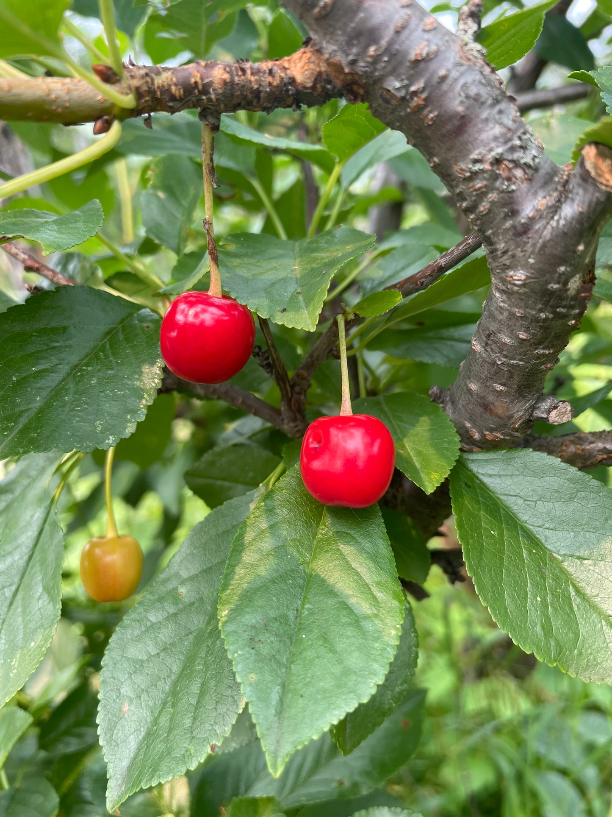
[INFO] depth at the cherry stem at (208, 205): 15.5 centimetres
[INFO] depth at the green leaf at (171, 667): 15.9 centimetres
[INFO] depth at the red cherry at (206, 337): 15.3 centimetres
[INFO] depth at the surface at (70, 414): 16.2 centimetres
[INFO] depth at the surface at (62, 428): 16.0 centimetres
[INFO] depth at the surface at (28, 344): 16.8 centimetres
